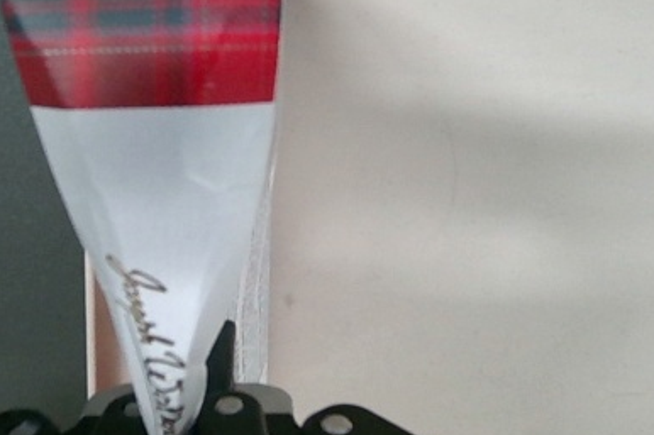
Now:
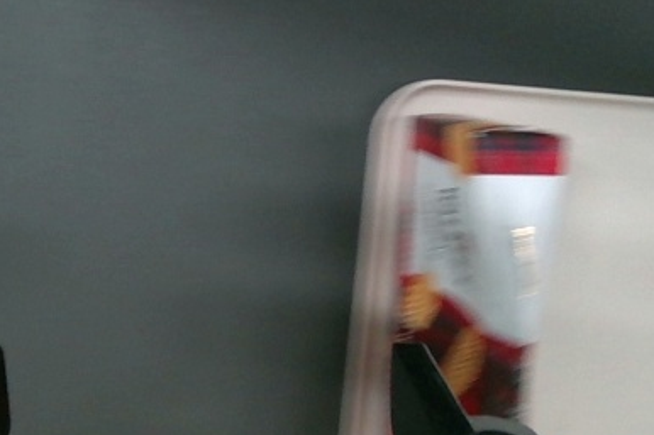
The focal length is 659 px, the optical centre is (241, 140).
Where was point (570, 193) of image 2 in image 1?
[476, 106]
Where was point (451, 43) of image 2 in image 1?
out of view
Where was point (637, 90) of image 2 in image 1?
out of view
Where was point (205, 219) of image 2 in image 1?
out of view
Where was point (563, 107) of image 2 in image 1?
out of view
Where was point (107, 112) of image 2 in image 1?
out of view
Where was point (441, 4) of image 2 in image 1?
out of view
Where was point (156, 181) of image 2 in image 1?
out of view
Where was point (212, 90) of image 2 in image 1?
out of view
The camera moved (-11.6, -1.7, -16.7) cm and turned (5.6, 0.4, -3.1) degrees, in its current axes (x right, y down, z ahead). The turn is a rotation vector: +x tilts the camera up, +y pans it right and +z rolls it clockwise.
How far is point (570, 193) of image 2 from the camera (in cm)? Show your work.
Same point in image 1: (476, 106)
Lens distortion: small
Without the rotation = (476, 106) rotated by (-5.6, -0.4, 3.1) degrees = (471, 183)
Disparity in x = 471 - 570 = -99 px
Pixels from centre = 471 - 241 = 230 px
Depth = (focal length * move right - pixels from centre * move ahead) / disparity = (659 * (-11.6) - 230 * (-16.7)) / (-99) = (-7644.4 - (-3841)) / (-99) = -3803.4 / (-99) = 38.4 cm
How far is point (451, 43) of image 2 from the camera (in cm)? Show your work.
Same point in image 1: out of view, so can't triangulate
Depth ≈ 38.0 cm
